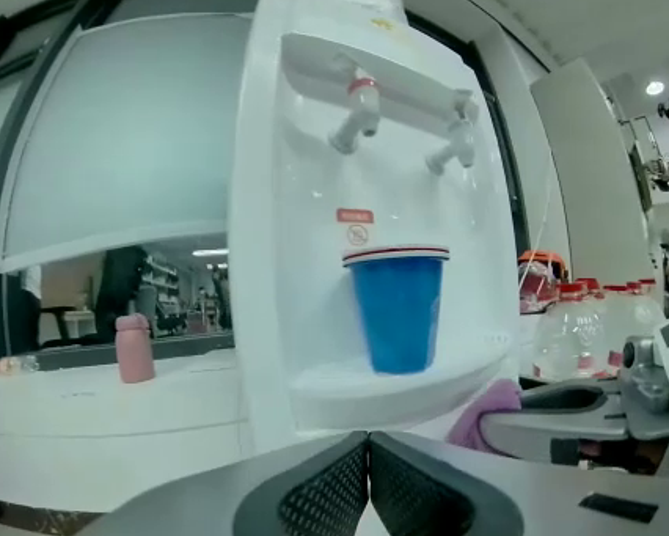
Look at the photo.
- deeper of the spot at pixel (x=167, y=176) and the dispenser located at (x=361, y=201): the spot at pixel (x=167, y=176)
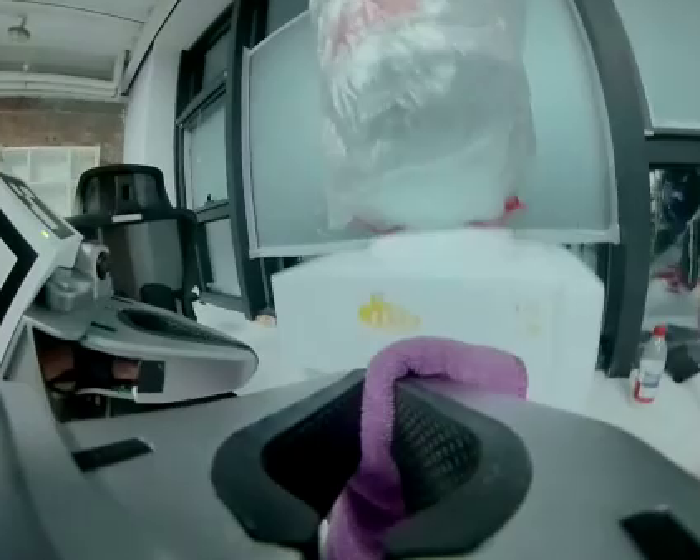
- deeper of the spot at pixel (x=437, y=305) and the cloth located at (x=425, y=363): the spot at pixel (x=437, y=305)
